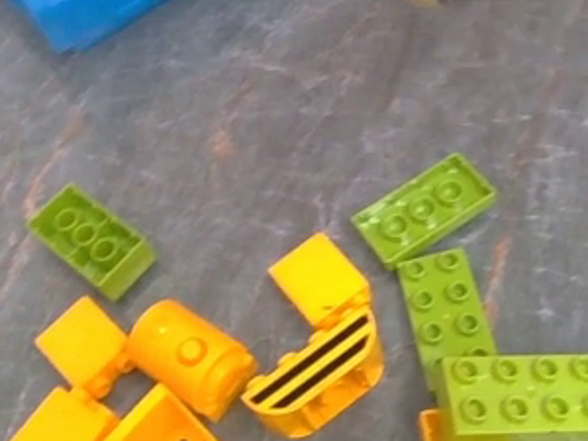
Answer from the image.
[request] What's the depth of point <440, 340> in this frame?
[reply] Somewhere near 0.334 m.
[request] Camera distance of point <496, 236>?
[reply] About 0.369 m from the camera.
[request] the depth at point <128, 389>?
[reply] About 0.371 m from the camera.
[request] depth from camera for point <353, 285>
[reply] The camera is 0.355 m from point <353, 285>.
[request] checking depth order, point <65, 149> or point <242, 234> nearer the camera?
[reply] That's point <242, 234>.
